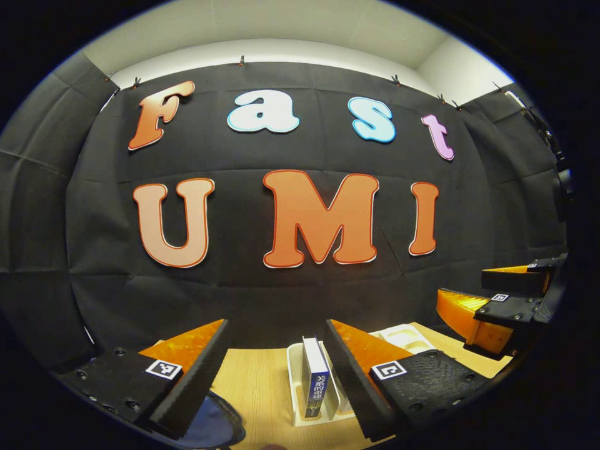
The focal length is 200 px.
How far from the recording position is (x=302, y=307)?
0.619 m

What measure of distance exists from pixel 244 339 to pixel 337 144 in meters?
0.843

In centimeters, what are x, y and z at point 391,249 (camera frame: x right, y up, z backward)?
(33.4, -9.6, -66.8)

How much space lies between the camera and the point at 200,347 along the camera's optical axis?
81 millimetres

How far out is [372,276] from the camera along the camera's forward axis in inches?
25.87

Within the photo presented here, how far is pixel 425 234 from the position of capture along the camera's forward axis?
0.694 metres

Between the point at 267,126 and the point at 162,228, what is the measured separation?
50.8cm

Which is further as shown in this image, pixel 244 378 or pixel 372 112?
pixel 372 112

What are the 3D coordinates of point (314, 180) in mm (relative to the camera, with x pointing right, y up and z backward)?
(47, 156, -602)

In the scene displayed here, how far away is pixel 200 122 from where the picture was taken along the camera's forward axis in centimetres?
54.2

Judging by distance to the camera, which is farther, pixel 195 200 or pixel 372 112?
pixel 372 112

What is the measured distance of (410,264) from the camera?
0.688 metres

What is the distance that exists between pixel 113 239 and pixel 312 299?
0.746 meters

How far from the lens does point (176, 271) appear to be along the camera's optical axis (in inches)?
21.48

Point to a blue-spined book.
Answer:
(314,384)

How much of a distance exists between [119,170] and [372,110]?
39.84 inches

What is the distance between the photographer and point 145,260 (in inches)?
20.64
